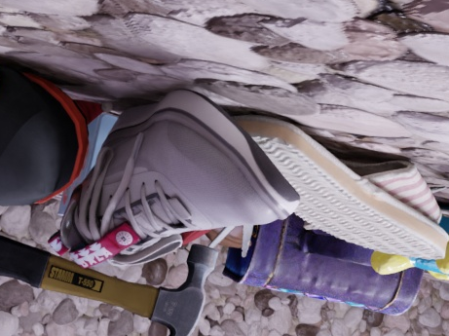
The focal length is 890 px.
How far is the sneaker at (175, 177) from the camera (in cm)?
62.3
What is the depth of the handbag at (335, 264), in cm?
106.1
